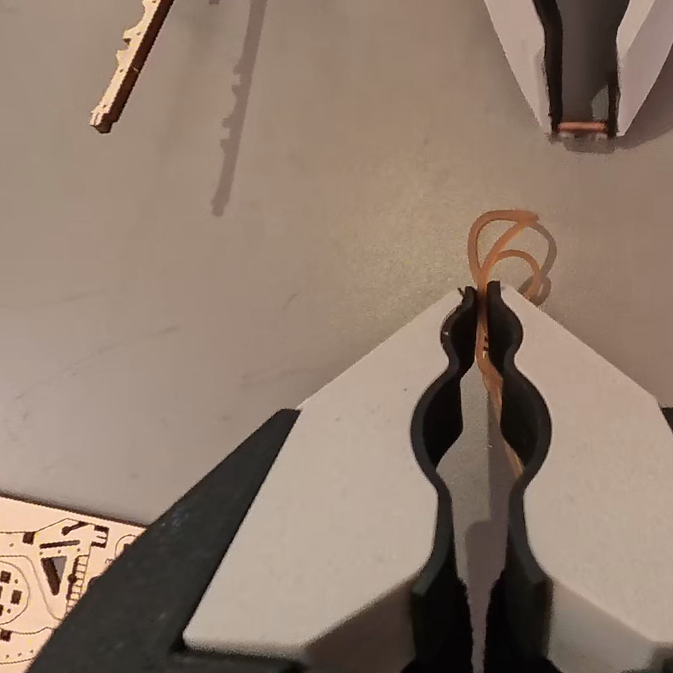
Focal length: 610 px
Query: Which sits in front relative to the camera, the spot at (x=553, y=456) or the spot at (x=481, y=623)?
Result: Should be the spot at (x=553, y=456).
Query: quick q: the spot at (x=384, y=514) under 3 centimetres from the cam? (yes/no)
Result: No.
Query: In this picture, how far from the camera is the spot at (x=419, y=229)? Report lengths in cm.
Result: 17.9 centimetres, roughly.
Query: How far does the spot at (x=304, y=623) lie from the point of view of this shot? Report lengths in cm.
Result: 6.7 centimetres or so.
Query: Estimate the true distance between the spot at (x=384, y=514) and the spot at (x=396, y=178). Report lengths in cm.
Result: Close to 12.8 centimetres.
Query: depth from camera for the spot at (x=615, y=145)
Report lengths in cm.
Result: 15.7 centimetres or so.
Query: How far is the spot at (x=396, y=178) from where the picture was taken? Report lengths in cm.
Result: Estimated at 18.5 centimetres.
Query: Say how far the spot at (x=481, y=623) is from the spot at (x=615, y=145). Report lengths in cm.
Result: It's about 13.4 centimetres.
